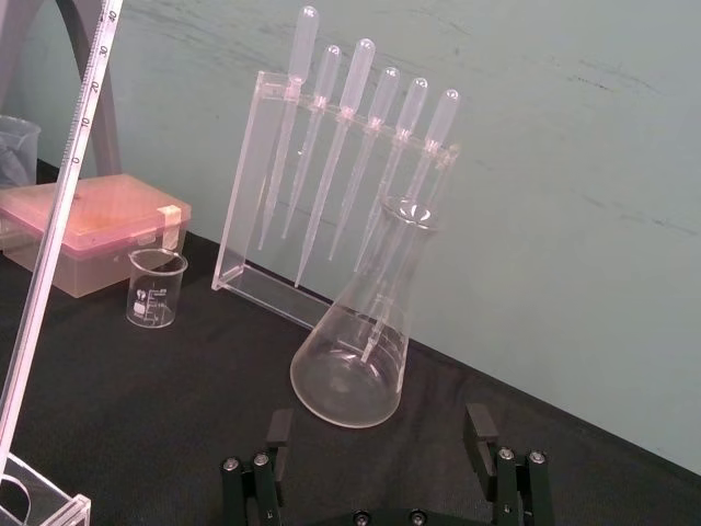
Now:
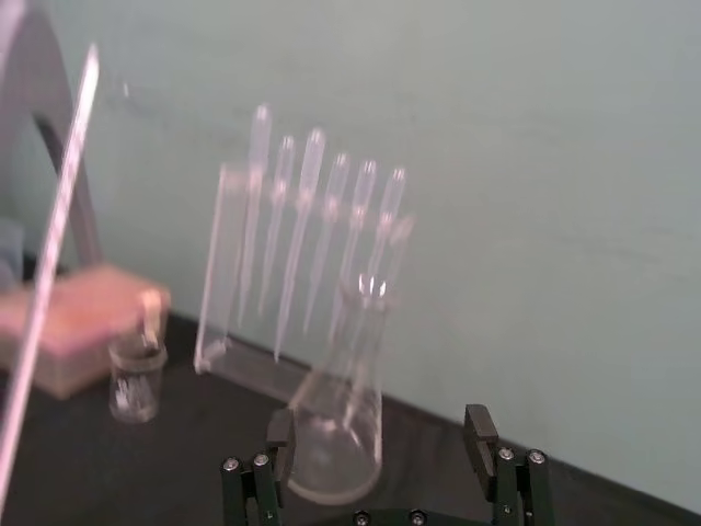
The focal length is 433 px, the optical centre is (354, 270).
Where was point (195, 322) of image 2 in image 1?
[215, 242]
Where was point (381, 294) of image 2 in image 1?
[423, 218]
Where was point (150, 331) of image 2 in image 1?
[168, 245]
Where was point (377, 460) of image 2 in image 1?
[398, 394]
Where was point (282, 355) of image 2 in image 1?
[302, 284]
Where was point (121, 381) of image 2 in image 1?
[138, 290]
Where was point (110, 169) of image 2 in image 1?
[131, 84]
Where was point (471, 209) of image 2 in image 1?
[508, 158]
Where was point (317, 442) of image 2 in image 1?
[336, 371]
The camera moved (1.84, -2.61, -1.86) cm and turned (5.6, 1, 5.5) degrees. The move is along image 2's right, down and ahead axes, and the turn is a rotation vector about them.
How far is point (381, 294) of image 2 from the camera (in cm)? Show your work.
Match in image 1: (423, 218)
Lens distortion: small
Without the rotation = (423, 218) rotated by (-5.6, -1, -5.5) degrees = (412, 255)
Disparity in y = 255 - 294 = -39 px
Pixels from centre = 255 - 270 = -15 px
Depth = (focal length · move down - pixels from centre · move ahead) / disparity = (433 · (-2.61) - (-15) · (-1.86)) / (-39) = (-1130.13 - 27.9) / (-39) = -1158.03 / (-39) = 29.7 cm
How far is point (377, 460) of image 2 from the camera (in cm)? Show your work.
Match in image 1: (398, 394)
Lens distortion: small
Without the rotation = (398, 394) rotated by (-5.6, -1, -5.5) degrees = (406, 436)
Disparity in x = 406 - 377 = 29 px
Pixels from centre = 406 - 354 = 52 px
Depth = (focal length · move right - pixels from centre · move ahead) / disparity = (433 · 1.84 - 52 · (-1.86)) / 29 = (796.72 - (-96.72)) / 29 = 893.44 / 29 = 30.8 cm
